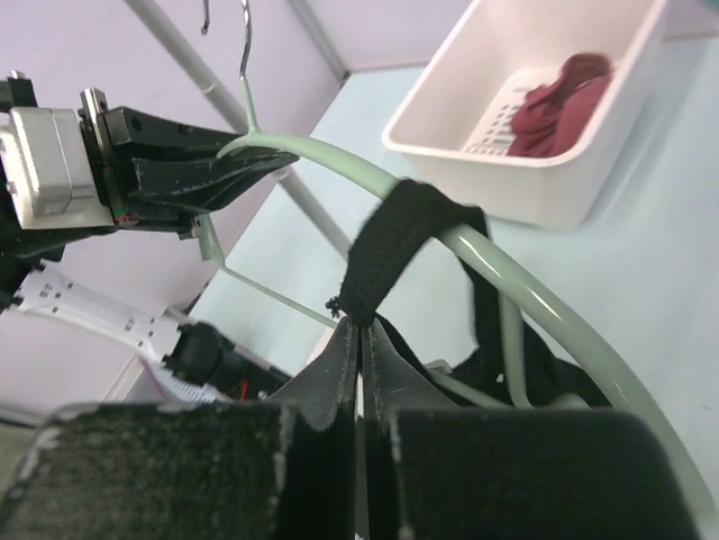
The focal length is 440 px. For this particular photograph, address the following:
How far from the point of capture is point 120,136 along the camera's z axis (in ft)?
0.82

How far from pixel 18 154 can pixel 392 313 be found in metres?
0.51

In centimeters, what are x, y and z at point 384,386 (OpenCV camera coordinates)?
(0.4, 2.2, 8.5)

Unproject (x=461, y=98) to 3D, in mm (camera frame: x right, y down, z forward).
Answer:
(154, -278, 698)

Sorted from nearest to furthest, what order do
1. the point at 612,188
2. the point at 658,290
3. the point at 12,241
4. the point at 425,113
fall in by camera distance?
the point at 12,241 → the point at 658,290 → the point at 612,188 → the point at 425,113

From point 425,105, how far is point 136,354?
2.421ft

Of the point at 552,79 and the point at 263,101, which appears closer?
the point at 552,79

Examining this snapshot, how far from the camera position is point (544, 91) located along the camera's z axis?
614 mm

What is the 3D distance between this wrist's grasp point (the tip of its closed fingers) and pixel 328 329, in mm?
556

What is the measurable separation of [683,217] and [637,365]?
196 mm

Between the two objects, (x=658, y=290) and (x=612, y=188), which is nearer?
(x=658, y=290)

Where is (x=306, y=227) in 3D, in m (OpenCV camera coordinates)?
(-0.115, -0.089, 0.869)

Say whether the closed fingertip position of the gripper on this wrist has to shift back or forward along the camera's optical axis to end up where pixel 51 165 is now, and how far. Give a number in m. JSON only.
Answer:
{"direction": "forward", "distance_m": 0.056}

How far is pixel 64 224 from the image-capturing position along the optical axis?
239mm

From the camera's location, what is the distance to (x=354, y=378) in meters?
0.09

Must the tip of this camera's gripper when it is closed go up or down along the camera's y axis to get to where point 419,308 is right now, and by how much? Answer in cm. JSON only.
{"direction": "down", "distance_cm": 3.5}

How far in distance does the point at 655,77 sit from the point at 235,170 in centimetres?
65.8

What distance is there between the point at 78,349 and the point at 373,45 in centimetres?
89.4

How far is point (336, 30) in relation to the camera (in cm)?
102.7

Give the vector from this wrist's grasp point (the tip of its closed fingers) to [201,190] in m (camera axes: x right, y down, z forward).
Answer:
(-0.109, -0.072, 0.146)

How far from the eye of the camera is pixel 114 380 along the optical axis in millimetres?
877

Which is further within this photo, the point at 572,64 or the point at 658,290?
the point at 572,64

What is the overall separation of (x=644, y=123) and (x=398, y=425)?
735 mm

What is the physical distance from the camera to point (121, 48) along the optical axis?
770mm

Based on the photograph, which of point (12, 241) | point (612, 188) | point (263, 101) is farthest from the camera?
point (263, 101)

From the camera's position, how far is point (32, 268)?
53.1 cm

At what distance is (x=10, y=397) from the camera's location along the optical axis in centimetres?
75.6
